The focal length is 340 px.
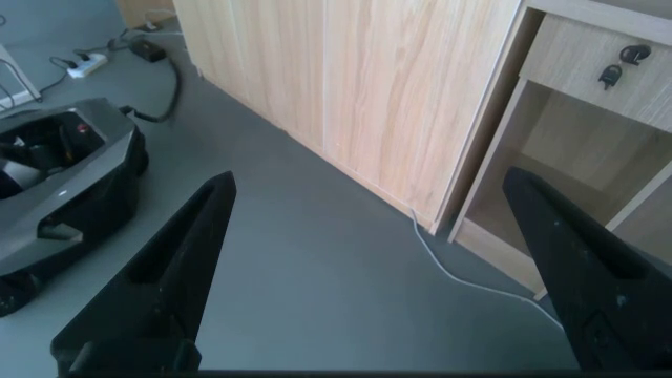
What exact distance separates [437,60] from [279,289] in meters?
0.647

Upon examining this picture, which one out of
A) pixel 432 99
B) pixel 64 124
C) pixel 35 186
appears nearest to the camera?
pixel 432 99

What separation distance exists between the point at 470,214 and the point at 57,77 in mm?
1722

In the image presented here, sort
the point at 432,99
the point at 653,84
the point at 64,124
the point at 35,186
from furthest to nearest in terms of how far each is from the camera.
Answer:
the point at 64,124, the point at 35,186, the point at 432,99, the point at 653,84

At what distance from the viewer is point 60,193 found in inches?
32.35

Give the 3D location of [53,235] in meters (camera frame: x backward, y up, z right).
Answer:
(-0.836, -0.091, -0.688)

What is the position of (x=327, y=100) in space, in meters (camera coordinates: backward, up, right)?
(-0.965, 0.272, -0.026)

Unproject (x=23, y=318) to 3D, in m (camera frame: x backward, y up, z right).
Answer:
(-0.822, -0.285, -0.742)

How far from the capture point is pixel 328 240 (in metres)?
0.979

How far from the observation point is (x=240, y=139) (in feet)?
4.019

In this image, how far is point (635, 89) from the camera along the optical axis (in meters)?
0.521

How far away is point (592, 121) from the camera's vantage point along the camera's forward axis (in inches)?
32.97

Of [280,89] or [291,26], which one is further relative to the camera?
[280,89]

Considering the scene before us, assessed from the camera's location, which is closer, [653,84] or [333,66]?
[653,84]

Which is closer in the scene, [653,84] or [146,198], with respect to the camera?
[653,84]

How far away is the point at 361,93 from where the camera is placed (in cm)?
86.8

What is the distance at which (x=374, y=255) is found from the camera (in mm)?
956

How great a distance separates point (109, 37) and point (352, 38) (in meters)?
1.497

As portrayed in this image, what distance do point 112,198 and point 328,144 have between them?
60.5 cm

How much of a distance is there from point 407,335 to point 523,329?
0.937ft

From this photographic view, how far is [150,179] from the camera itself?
1.098 m

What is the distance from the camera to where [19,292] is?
845mm

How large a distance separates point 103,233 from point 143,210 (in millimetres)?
123
